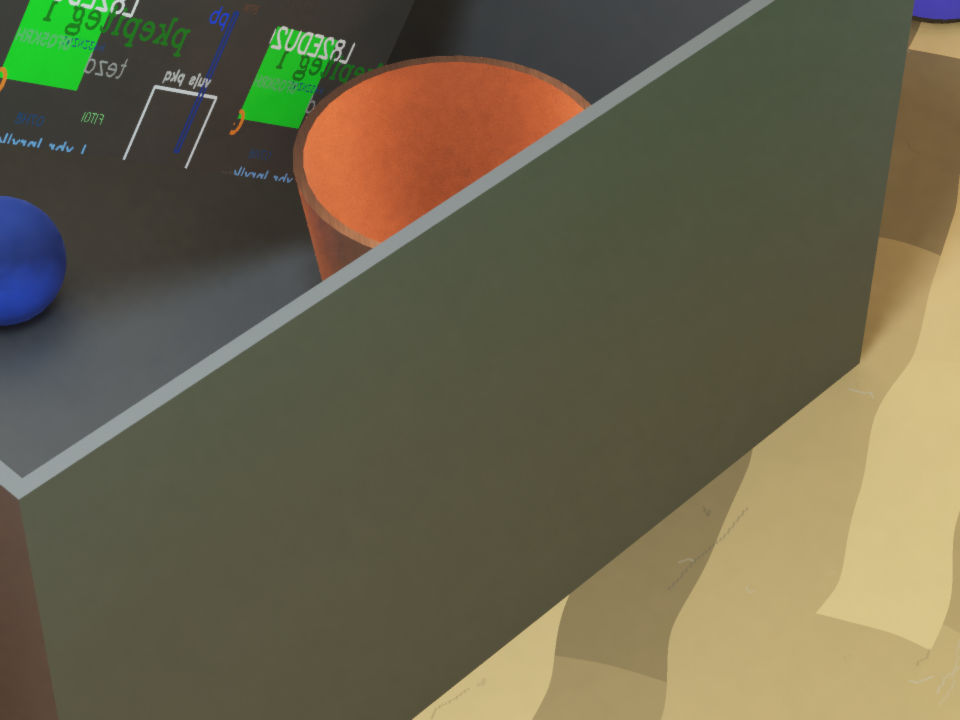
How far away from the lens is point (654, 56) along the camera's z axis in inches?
30.40

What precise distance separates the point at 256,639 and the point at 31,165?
0.950 ft

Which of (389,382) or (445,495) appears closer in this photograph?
(389,382)

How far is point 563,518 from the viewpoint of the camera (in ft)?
2.263

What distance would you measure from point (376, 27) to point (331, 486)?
201mm

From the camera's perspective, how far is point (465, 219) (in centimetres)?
57.9

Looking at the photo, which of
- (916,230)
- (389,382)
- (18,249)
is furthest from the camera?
(916,230)

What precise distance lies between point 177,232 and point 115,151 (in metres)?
0.139

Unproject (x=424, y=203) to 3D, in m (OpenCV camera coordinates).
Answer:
(-0.017, -0.047, 0.766)

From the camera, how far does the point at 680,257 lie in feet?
2.177

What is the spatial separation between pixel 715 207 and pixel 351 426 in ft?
0.429

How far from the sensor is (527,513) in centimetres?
67.3

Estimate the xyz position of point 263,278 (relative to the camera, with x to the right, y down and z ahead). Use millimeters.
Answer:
(-69, -26, 805)

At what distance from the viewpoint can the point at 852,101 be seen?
691 millimetres

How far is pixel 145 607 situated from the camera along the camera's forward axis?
0.563 meters

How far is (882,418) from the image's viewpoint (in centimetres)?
76.6

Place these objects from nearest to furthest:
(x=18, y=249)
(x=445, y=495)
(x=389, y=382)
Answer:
(x=389, y=382), (x=445, y=495), (x=18, y=249)

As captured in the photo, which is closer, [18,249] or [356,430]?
[356,430]

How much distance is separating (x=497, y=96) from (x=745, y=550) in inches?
5.92

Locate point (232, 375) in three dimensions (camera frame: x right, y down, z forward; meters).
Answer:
(-0.053, 0.003, 0.543)

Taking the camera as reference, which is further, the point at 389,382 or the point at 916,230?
the point at 916,230

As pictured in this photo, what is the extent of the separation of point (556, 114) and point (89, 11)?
5.97 inches

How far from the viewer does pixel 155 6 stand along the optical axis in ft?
2.183
